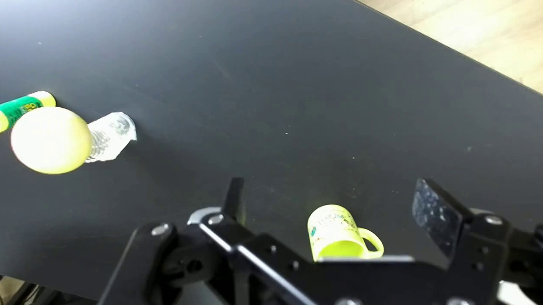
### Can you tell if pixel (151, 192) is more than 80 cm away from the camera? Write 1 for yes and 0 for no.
0

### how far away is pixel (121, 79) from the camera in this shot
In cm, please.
47.3

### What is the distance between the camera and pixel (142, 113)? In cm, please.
49.4

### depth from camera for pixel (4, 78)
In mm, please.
468

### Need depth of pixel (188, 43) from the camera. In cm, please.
45.5

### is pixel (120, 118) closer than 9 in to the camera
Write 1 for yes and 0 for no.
0

